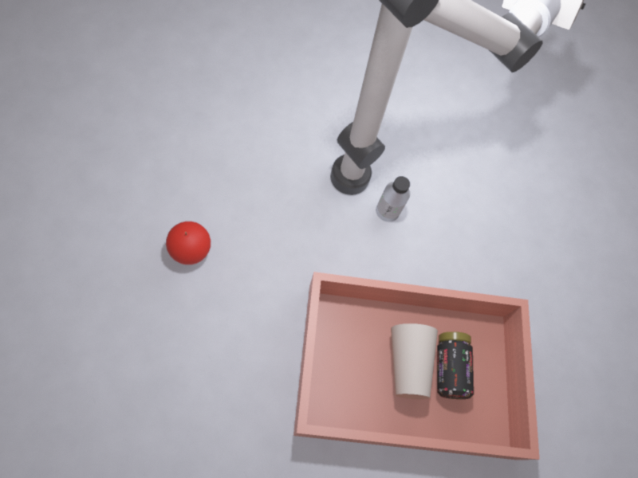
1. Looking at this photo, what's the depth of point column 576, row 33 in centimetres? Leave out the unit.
130.7
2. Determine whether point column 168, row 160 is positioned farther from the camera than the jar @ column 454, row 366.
Yes
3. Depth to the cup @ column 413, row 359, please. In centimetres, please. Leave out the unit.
85.2
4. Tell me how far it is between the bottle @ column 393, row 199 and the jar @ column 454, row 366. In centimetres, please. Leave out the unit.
31.0
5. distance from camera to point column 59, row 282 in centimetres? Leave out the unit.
91.2
